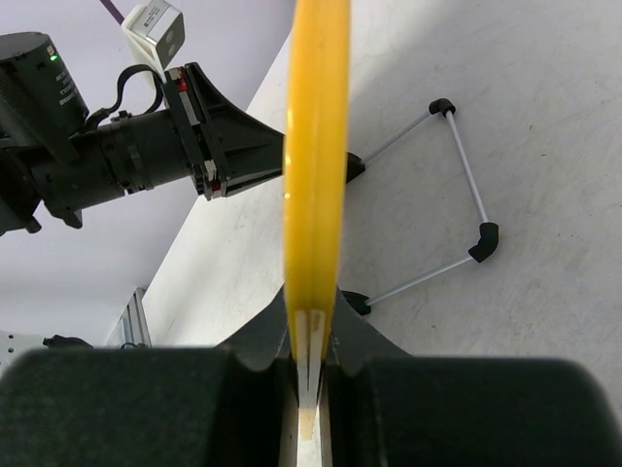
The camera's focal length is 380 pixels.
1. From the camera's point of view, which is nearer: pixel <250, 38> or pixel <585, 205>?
pixel <585, 205>
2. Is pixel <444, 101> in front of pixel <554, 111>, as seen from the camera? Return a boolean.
false
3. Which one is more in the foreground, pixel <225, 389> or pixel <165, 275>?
pixel <225, 389>
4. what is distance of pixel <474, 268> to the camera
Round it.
9 inches
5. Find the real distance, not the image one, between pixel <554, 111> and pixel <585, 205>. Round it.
3 inches
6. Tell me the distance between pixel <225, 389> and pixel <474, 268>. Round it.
9 inches
